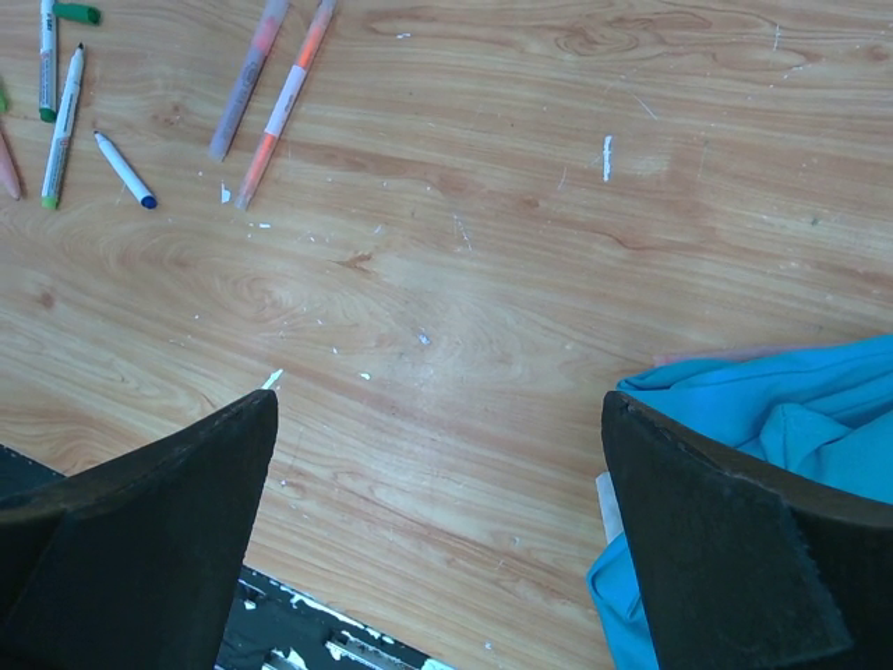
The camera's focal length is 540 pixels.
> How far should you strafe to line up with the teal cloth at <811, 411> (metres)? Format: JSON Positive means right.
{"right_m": 0.163}
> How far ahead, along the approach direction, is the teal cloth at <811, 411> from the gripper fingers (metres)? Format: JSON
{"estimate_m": 0.040}
